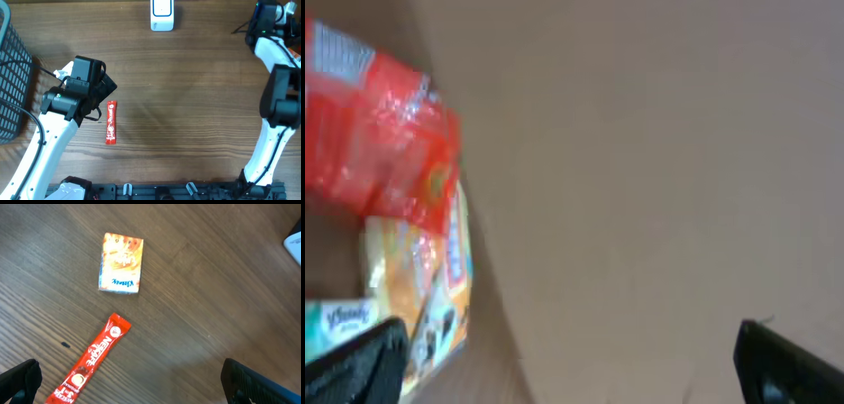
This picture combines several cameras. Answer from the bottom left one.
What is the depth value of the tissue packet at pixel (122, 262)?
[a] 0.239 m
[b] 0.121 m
[a]
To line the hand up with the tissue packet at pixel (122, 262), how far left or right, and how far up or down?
0.012 m left; 0.017 m up
